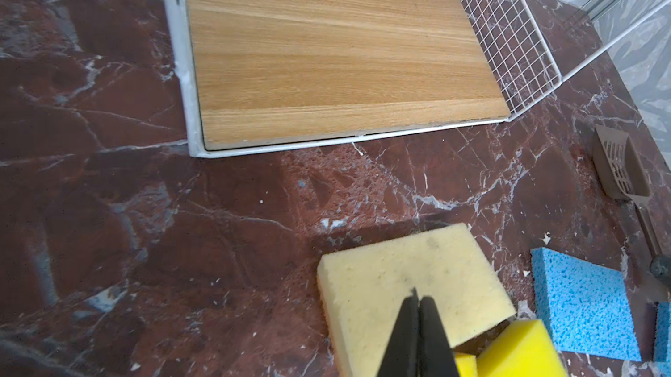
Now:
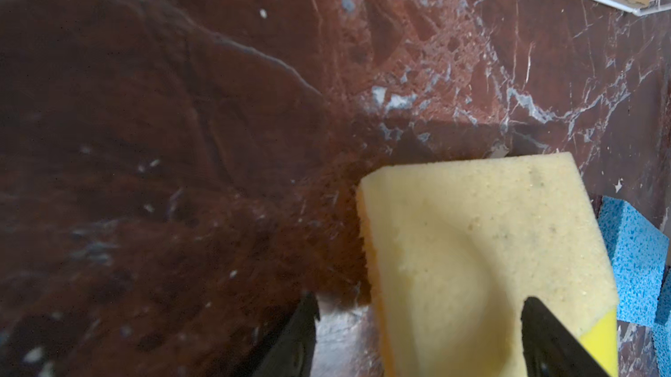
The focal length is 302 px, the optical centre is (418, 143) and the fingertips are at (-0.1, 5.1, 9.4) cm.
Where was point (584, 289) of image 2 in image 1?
[477, 305]
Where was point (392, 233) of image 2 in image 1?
[329, 286]
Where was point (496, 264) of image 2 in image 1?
[398, 296]
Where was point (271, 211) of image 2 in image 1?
[272, 296]
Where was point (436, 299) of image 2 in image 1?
[355, 315]
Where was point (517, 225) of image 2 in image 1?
[416, 272]
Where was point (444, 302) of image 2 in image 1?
[360, 316]
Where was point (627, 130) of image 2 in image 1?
[538, 195]
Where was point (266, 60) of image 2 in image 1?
[264, 221]
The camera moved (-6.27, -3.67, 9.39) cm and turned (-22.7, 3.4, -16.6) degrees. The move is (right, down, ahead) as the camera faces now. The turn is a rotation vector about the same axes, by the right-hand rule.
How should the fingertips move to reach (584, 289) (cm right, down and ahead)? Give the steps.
In image 1: (477, 305)
Lens distortion: small
Corrected for the turn = (477, 305) rotated by (22.7, -3.4, 16.6) degrees = (426, 179)
Shift in x = 426 - 584 = -158 px
Pixels from centre = 426 - 418 = 8 px
Depth = (focal length * move right - pixels from centre * move ahead) / shift = (302 * (-6.27) - 8 * 9.39) / (-158) = (-1893.54 - 75.12) / (-158) = -1968.66 / (-158) = 12.5 cm
Right of the camera: about 6.9 cm
Down from the camera: about 5.7 cm
From the fingertips = (right, down, depth) - fingertips = (6.9, 5.7, 12.5) - (-0.1, 5.1, 9.4) = (7.0, 0.6, 3.1) cm
Between the fingers? no
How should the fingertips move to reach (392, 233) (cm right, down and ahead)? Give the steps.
In image 1: (329, 286)
Lens distortion: small, but non-square pixels can throw off triangulation
Depth: about 8.8 cm
Right of the camera = (x - centre x) * depth / focal length = (392 - 418) * 8.8 / 302 = -0.8 cm
Down from the camera = (y - centre y) * depth / focal length = (233 - 143) * 8.8 / 302 = 2.6 cm
From the fingertips = (right, down, depth) - fingertips = (-0.8, 2.6, 8.8) - (-0.1, 5.1, 9.4) = (-0.7, -2.5, -0.6) cm
Between the fingers? no
